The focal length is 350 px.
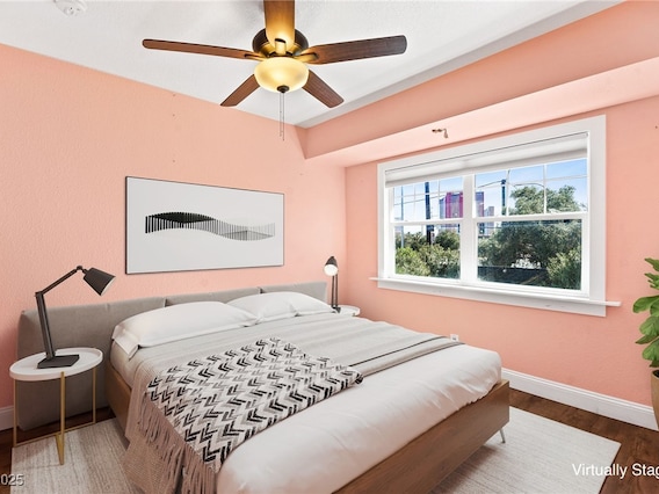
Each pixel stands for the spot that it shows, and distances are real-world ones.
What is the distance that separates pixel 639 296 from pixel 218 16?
3.38 metres

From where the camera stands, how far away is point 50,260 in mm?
2623

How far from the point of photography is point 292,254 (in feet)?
13.4

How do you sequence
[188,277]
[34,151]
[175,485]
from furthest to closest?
[188,277]
[34,151]
[175,485]

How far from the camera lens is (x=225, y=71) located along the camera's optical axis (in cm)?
279

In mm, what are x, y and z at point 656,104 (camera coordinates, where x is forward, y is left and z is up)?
(2408, -2243, 977)

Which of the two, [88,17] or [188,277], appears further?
[188,277]

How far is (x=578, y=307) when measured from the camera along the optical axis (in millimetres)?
2735

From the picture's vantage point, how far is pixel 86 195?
278 centimetres

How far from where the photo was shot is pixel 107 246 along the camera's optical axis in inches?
113

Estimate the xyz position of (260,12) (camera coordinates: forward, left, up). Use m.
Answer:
(2.08, 0.41, 1.40)

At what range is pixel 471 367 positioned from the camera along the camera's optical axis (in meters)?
2.03

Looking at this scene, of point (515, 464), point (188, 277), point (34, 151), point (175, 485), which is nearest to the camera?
point (175, 485)

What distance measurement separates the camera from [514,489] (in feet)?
6.07

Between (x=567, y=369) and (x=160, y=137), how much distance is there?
3.95 meters

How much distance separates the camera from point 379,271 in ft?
14.0

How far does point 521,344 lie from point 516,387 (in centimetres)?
39

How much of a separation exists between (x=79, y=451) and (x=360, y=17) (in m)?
3.20

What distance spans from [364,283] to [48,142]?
11.2 ft

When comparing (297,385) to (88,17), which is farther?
(88,17)

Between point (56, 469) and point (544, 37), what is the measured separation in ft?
13.1

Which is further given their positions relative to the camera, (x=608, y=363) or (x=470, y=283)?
(x=470, y=283)

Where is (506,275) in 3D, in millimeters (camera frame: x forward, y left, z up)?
(3338, -1684, -269)
